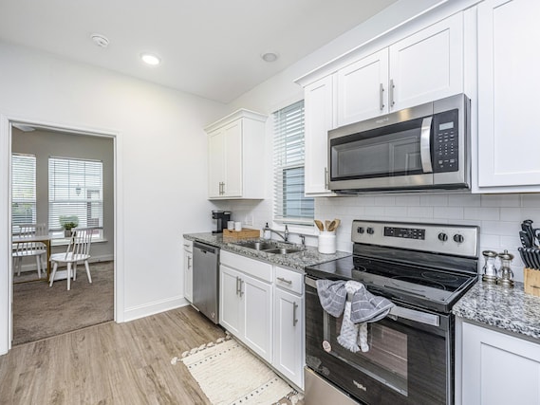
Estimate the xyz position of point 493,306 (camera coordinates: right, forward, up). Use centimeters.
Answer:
(90, 108, -42)

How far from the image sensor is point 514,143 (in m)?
1.20

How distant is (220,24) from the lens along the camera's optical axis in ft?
7.14

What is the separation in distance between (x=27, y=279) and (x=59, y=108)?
3.49 m

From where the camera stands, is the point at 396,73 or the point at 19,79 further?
the point at 19,79

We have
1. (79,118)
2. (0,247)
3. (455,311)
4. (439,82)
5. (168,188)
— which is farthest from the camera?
(168,188)

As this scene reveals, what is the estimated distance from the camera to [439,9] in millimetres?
1405

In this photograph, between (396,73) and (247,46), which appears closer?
(396,73)

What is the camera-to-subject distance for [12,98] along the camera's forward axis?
242 centimetres

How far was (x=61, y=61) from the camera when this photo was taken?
2646 millimetres

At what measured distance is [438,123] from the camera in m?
1.35

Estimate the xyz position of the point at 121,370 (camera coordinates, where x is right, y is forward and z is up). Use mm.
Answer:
(-1193, 2131, -1351)

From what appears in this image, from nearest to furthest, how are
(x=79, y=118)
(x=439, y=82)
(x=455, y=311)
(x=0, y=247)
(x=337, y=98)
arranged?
(x=455, y=311) → (x=439, y=82) → (x=337, y=98) → (x=0, y=247) → (x=79, y=118)

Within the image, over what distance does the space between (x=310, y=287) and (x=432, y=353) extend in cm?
70

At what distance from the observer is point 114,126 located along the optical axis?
2954 millimetres

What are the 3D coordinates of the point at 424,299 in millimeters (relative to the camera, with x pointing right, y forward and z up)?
(658, 1141, -412)

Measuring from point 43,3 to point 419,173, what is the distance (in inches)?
112

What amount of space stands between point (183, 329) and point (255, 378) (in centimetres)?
111

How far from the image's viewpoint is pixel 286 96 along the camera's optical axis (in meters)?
2.87

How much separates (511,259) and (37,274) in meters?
6.45

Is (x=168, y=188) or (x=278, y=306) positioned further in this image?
(x=168, y=188)

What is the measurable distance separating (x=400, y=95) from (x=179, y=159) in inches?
106

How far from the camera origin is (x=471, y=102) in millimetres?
1321
